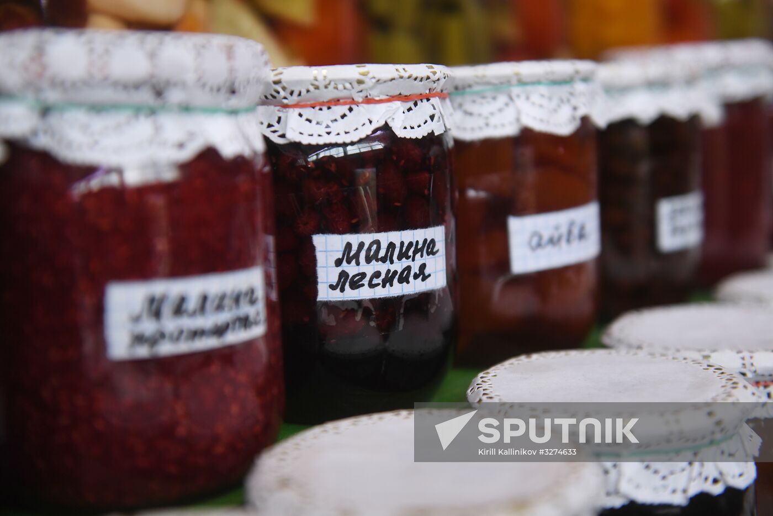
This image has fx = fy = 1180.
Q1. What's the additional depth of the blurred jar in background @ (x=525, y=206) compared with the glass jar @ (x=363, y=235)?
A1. Roughly 92mm

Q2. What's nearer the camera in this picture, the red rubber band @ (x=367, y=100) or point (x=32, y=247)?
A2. Point (x=32, y=247)

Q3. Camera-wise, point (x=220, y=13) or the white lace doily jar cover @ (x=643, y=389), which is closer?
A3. The white lace doily jar cover @ (x=643, y=389)

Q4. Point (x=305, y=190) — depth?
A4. Roughly 468mm

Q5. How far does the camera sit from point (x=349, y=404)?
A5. Roughly 490mm

